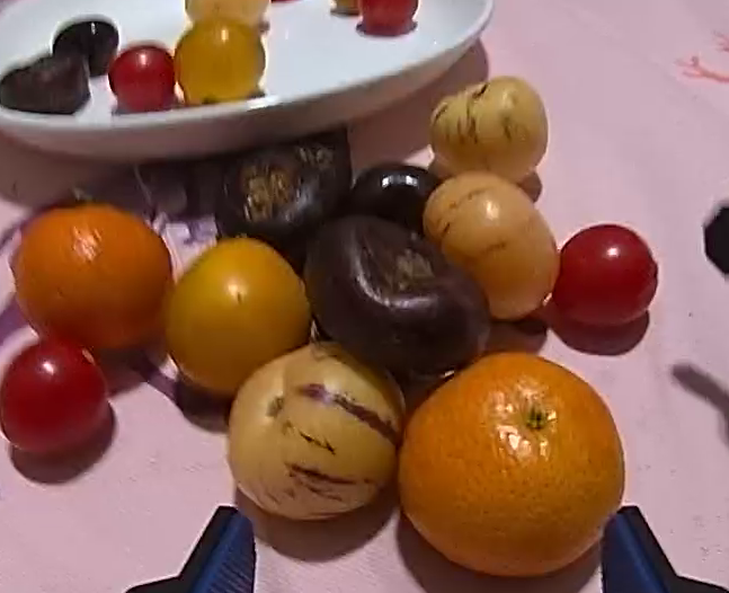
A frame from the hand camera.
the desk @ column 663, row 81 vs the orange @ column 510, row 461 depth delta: 18.6 centimetres
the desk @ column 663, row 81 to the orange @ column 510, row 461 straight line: 26.1 centimetres
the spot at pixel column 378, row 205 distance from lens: 20.5 centimetres
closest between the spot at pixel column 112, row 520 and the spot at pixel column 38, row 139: the spot at pixel column 112, row 520
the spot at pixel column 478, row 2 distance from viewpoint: 29.9 centimetres
